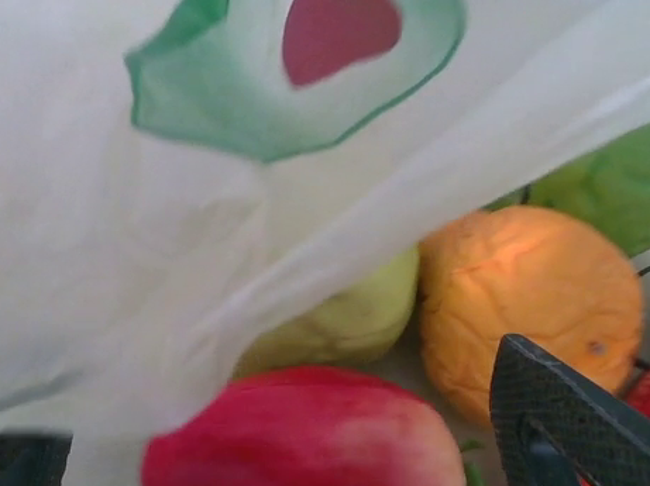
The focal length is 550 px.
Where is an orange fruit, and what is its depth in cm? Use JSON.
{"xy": [526, 310], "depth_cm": 14.3}
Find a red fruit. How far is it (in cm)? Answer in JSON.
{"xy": [306, 457], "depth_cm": 12.1}
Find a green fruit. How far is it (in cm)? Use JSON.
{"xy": [630, 182], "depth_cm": 17.1}
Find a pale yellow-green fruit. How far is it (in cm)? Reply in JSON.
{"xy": [357, 316], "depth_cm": 14.9}
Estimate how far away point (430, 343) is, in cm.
15.7
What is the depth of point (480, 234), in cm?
15.7
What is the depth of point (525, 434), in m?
0.083
